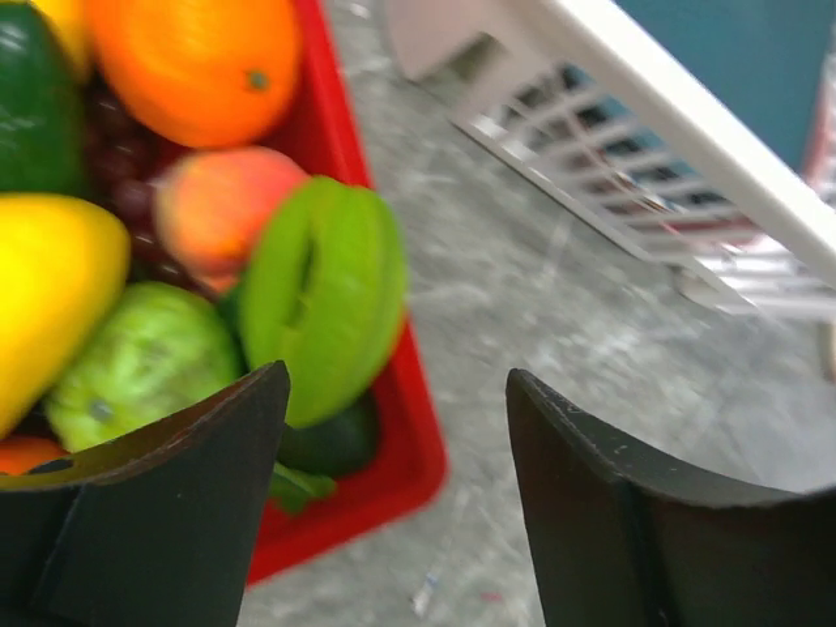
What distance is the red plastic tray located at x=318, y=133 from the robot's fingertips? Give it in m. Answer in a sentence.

Distance from the claw tips to the red plastic tray located at x=318, y=133 is estimated at 0.125 meters.

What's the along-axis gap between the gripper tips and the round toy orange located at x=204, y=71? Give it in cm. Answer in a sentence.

The approach-axis offset between the TCP and the round toy orange located at x=204, y=71 is 9.5 centimeters.

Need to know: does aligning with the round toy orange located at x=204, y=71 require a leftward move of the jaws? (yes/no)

Yes

